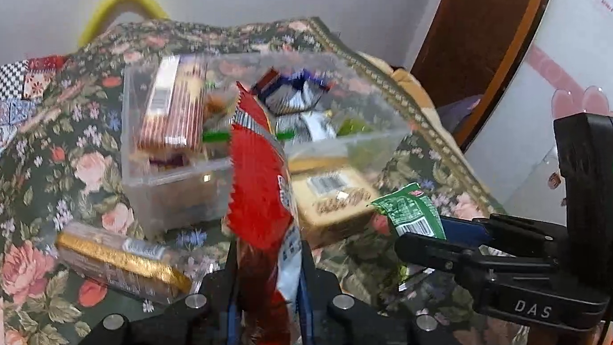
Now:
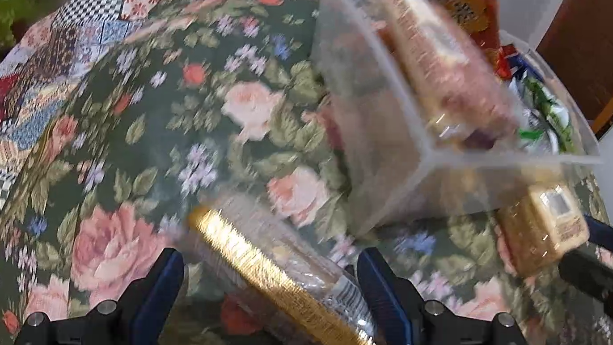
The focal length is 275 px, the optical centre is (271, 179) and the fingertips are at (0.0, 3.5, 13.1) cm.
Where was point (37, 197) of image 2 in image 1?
out of view
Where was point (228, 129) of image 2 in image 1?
[77, 188]
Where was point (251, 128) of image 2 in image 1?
[90, 184]
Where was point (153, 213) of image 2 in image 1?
[41, 244]
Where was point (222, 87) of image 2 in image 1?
[75, 159]
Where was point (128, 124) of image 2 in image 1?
[24, 192]
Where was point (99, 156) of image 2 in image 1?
[11, 216]
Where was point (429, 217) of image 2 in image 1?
[199, 221]
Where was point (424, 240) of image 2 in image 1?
[198, 236]
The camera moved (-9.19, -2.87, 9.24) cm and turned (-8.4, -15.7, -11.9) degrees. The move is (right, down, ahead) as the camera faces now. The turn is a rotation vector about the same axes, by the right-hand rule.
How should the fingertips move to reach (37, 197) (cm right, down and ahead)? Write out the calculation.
Match in image 1: out of view, so can't triangulate
Depth by eye ≈ 16.1 cm
Right of the camera ≈ -18.9 cm
Down from the camera ≈ 1.5 cm
From the fingertips = (right, down, depth) − fingertips = (-18.9, 1.5, 16.1) − (0.0, 3.5, 13.1) = (-18.9, -2.0, 3.0) cm
Between the fingers? no
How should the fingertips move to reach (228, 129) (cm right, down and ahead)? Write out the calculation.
Match in image 1: (77, 188)
Lens distortion: too large to triangulate
Depth by eye ≈ 17.2 cm
Right of the camera = (x − centre x) × depth / focal length = (228 − 271) × 17.2 / 275 = -2.7 cm
Down from the camera = (y − centre y) × depth / focal length = (129 − 179) × 17.2 / 275 = -3.1 cm
From the fingertips = (right, down, depth) − fingertips = (-2.7, -3.1, 17.2) − (0.0, 3.5, 13.1) = (-2.7, -6.6, 4.1) cm
Between the fingers? no
